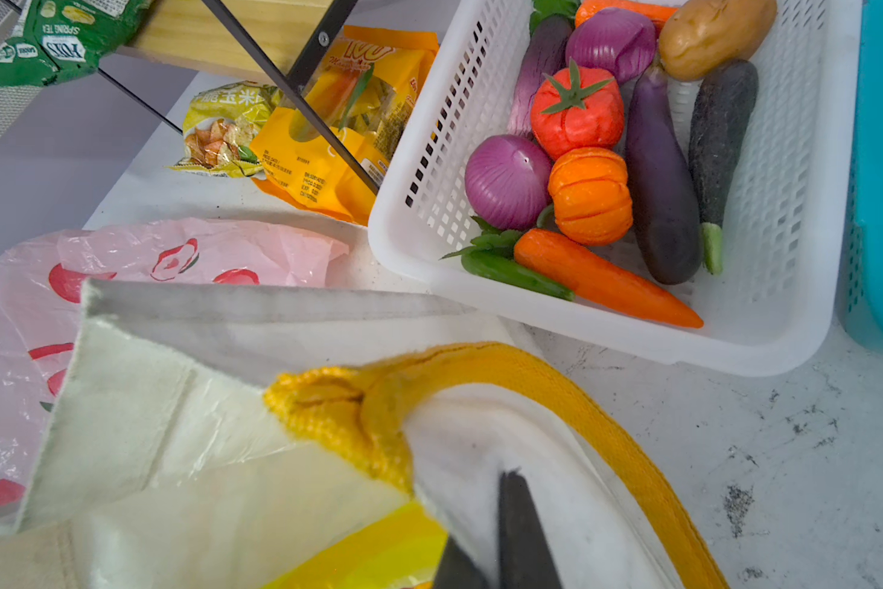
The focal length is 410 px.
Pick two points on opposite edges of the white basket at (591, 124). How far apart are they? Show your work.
Real size: about 26.6 cm
Opposite edges: (414, 109), (850, 148)
Apparent size = sqrt((850 - 414)^2 + (148 - 109)^2) = 438 px
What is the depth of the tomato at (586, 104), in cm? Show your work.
Real size: about 7.0 cm
Opposite edges: (530, 117), (621, 97)
Apparent size = sqrt((621 - 530)^2 + (117 - 97)^2) = 93 px
Distance from the camera = focal length * real size / apparent size = 410 * 7.0 / 93 = 30.9 cm
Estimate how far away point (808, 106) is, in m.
0.246
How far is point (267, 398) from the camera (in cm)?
7.3
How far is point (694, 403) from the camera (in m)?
0.283
